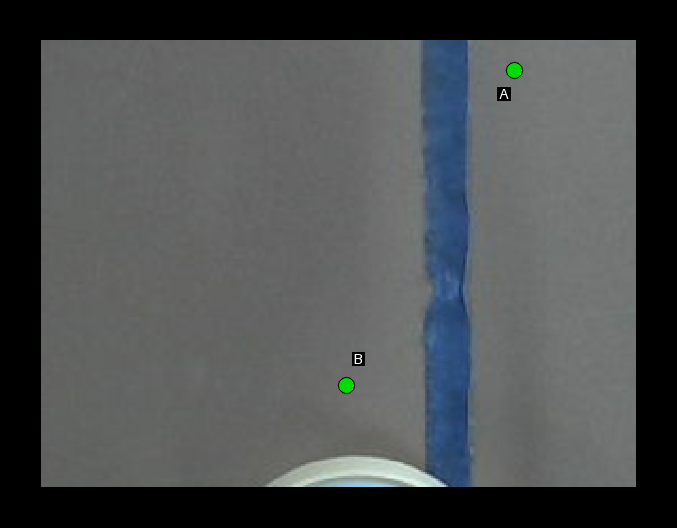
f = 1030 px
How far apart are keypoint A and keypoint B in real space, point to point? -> 7.7 cm
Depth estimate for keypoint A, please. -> 22.4 cm
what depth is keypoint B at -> 22.2 cm
